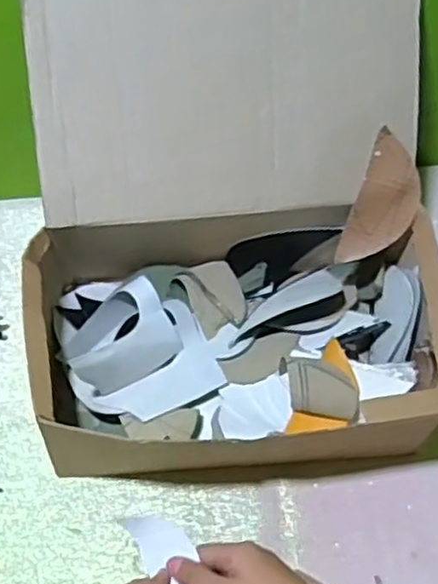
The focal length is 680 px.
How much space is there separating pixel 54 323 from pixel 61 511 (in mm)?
172

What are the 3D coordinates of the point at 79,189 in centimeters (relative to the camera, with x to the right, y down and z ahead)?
(-11.9, -8.4, 58.4)

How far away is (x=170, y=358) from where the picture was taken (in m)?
0.595

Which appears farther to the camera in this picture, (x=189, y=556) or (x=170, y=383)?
(x=170, y=383)

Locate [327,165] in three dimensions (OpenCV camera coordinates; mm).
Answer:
(88, -102, 613)

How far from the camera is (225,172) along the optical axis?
1.982 feet

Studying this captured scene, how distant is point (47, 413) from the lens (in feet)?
1.601

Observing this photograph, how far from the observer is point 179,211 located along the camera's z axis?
0.603 metres

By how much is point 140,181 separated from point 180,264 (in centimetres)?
9.6

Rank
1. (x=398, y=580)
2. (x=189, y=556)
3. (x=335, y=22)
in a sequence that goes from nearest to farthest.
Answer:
(x=189, y=556)
(x=398, y=580)
(x=335, y=22)

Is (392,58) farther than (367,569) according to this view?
Yes

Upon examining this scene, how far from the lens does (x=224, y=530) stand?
54.7cm

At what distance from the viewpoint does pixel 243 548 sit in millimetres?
426

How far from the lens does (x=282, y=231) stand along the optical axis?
640mm

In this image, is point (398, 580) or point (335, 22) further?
point (335, 22)

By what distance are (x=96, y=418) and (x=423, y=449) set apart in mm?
290

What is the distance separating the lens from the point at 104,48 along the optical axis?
0.578 metres

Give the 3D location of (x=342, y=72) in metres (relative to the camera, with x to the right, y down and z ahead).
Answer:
(0.095, -0.172, 0.601)

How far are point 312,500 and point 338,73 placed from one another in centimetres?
35.0

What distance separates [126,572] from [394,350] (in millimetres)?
294

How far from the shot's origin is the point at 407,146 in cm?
60.9

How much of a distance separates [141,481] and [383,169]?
1.086 feet

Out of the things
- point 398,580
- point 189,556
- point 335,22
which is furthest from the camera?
point 335,22
